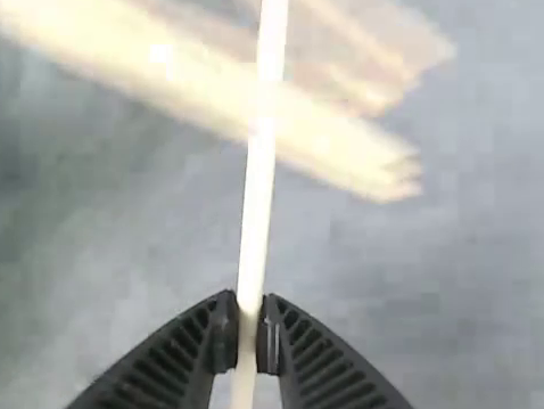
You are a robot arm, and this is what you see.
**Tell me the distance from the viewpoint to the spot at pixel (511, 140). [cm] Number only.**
24.5

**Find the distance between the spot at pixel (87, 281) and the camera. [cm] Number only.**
22.0

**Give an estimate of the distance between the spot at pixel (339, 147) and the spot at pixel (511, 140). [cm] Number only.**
8.5

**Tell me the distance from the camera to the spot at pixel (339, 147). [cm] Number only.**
23.3

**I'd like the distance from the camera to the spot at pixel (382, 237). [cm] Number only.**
23.9

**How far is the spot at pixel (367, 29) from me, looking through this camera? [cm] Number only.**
23.0

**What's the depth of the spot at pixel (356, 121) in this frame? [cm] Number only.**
23.4

